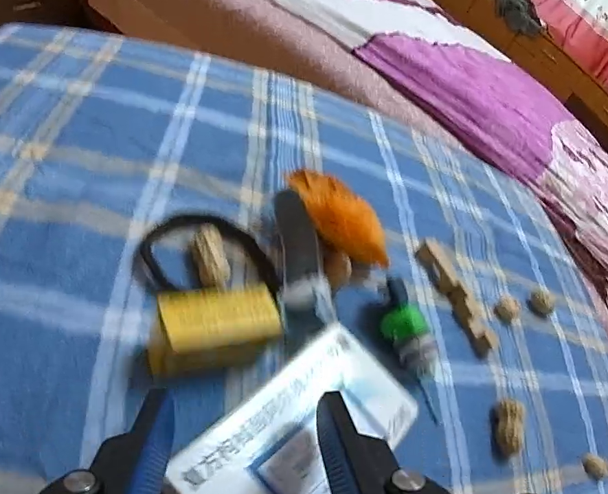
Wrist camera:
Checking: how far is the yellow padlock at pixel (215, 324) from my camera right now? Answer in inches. Around 5.1 in.
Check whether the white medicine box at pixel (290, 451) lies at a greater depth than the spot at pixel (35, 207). No.
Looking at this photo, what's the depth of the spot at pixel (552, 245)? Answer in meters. Around 0.389 m.
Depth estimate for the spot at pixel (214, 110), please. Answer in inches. Around 10.1 in.
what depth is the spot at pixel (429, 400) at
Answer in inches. Around 7.2 in.
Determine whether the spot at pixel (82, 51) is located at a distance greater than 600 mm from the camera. No.
